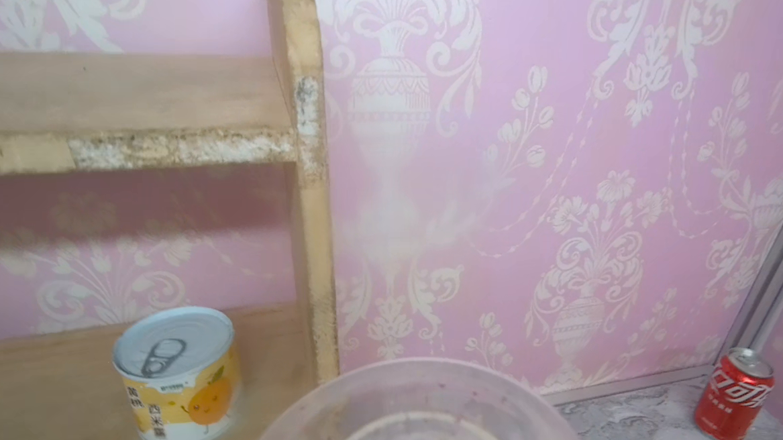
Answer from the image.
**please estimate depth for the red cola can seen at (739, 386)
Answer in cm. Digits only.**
58.0

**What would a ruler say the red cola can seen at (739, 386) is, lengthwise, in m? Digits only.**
0.123

